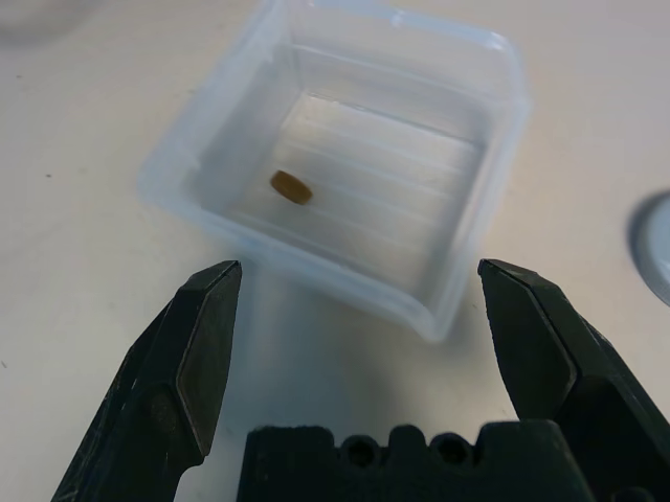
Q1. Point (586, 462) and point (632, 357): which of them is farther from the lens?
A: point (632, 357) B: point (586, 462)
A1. A: point (632, 357)

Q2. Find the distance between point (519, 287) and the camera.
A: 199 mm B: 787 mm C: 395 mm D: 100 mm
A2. D: 100 mm

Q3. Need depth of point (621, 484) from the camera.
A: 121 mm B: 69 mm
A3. B: 69 mm

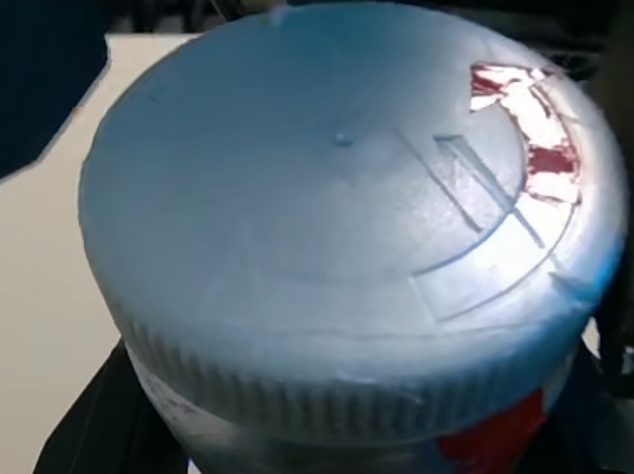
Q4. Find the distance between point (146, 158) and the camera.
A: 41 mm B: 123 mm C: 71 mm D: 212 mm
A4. C: 71 mm

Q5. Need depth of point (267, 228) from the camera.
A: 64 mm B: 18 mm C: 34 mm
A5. A: 64 mm

